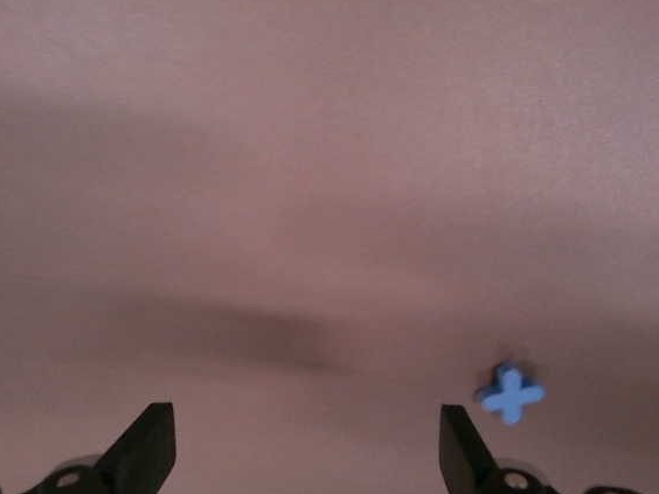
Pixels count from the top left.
1. Camera distance of the surface at 0,322? Measure in centimeters.
about 20.5 centimetres
2. Depth reading at the surface at 636,103? Measure in centimeters.
about 19.0 centimetres
3. Give an estimate of the distance between the surface at 636,103 and the surface at 98,387. Measure in centimeters.
about 27.3 centimetres
4. Depth of the surface at 555,190 from the viewer? Measure in centimeters.
about 19.8 centimetres
5. What's the camera depth reading for the surface at 177,397? Measure in centimeters.
about 21.6 centimetres
